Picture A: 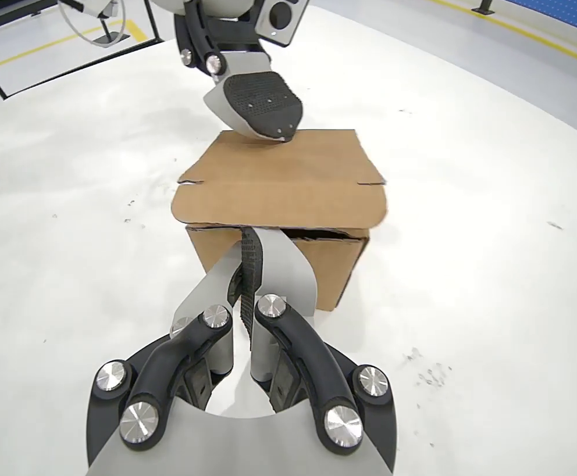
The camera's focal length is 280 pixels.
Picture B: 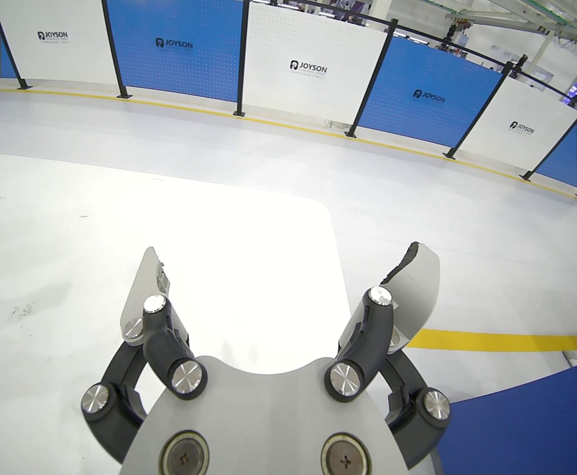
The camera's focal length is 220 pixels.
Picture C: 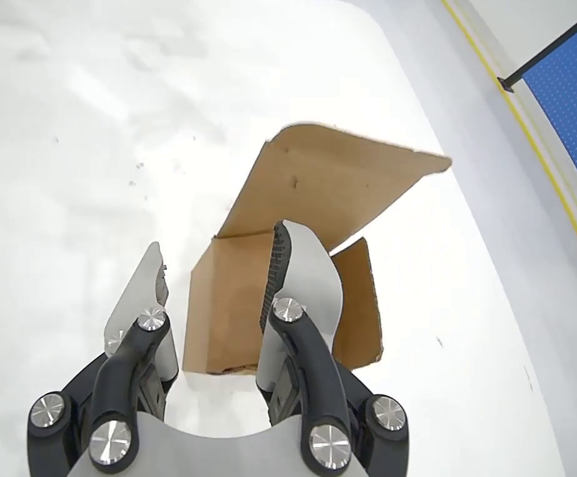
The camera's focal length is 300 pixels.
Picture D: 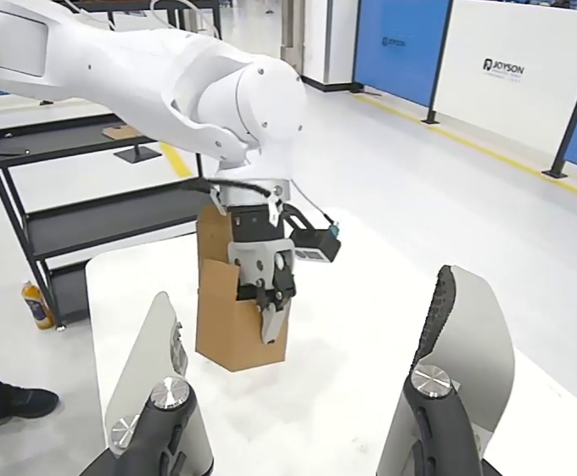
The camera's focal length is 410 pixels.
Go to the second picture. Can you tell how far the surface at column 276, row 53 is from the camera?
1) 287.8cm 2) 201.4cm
2) 201.4cm
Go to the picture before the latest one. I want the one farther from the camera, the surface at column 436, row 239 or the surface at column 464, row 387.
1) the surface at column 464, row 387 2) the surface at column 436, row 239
2) the surface at column 436, row 239
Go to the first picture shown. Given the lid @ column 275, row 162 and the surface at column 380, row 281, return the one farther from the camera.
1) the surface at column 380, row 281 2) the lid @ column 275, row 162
1) the surface at column 380, row 281
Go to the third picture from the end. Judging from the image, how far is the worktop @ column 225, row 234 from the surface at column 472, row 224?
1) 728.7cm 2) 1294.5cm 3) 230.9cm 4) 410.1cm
3) 230.9cm
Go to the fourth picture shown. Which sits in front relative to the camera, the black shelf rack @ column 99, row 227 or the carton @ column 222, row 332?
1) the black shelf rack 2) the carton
2) the carton
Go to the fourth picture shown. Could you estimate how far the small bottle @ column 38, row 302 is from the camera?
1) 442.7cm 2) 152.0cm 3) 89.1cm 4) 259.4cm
2) 152.0cm
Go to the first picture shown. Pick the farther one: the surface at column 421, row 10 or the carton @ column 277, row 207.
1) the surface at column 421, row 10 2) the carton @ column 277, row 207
1) the surface at column 421, row 10
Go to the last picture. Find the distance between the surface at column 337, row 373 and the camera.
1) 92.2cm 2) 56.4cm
2) 56.4cm
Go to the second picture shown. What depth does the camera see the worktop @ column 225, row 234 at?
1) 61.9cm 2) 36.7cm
2) 36.7cm
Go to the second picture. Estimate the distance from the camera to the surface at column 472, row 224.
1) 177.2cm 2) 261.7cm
1) 177.2cm
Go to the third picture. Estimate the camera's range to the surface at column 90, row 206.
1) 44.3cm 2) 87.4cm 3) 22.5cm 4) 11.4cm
3) 22.5cm
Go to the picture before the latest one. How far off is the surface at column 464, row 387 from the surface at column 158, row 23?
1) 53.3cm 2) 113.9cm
1) 53.3cm
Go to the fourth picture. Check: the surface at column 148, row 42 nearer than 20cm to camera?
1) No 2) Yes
1) No
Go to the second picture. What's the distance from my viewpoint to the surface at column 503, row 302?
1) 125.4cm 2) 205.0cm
1) 125.4cm
